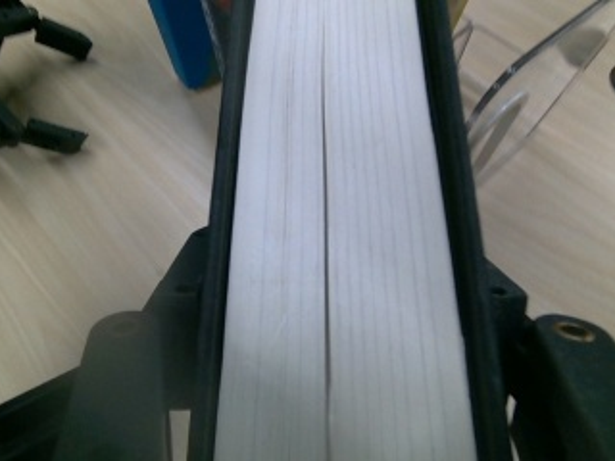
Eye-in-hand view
farther from camera (the surface at (131,131) vs the surface at (112,350)):
surface at (131,131)
far object the surface at (469,413) vs the surface at (481,68):
surface at (481,68)
the surface at (469,413) ↔ the surface at (481,68) distance (centimeters):
33.9
the surface at (466,106) z distance from camera (centimeters):
32.6
the surface at (89,223) to the surface at (112,350) dist (centimeters):
26.4
